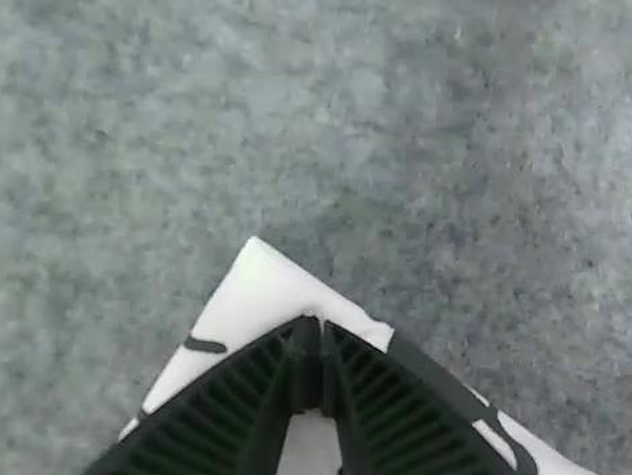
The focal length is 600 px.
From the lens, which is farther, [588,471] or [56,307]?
[588,471]

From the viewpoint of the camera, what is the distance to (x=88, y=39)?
4.85 inches

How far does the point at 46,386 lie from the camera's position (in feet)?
0.397

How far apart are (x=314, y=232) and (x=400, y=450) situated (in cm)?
5.4

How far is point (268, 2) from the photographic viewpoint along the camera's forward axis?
0.131m

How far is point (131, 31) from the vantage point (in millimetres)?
125

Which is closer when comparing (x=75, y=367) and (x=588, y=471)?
(x=75, y=367)

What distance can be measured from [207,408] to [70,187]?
0.174 feet

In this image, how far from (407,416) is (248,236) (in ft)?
0.170

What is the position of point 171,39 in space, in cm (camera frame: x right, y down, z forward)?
(-3.0, -4.1, 12.6)

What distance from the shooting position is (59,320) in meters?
0.121

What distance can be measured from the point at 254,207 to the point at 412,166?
0.038 m

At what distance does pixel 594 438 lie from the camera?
5.76 inches

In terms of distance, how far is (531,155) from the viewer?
0.143 meters

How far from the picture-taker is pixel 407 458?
90mm

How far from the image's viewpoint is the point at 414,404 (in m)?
0.102

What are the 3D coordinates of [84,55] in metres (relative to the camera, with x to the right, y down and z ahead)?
(-0.046, -0.036, 0.123)

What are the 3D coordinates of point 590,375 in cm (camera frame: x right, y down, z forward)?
(6.8, 3.4, 14.6)

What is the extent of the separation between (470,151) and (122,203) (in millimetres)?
78

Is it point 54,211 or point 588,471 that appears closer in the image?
point 54,211

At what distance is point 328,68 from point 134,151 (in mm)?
45
